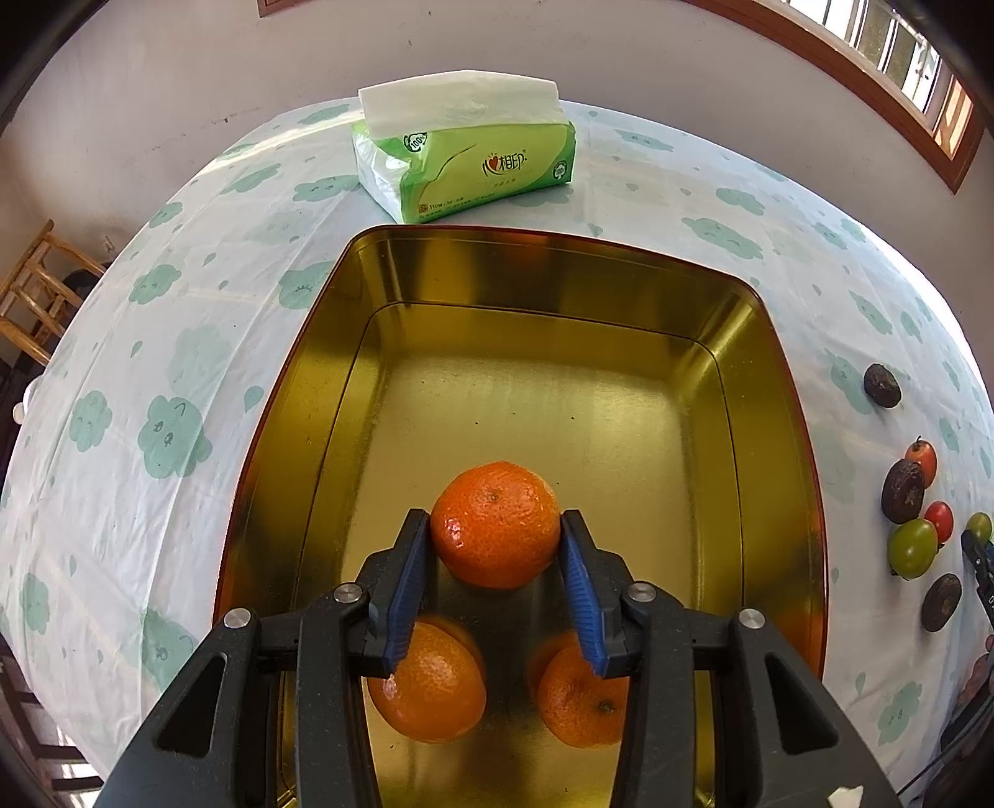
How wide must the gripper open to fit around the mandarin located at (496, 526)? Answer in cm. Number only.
3.7

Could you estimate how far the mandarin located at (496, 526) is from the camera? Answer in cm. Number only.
10.1

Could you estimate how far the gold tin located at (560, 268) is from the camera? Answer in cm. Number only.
15.0

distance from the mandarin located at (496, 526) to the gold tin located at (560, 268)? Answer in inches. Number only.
4.3

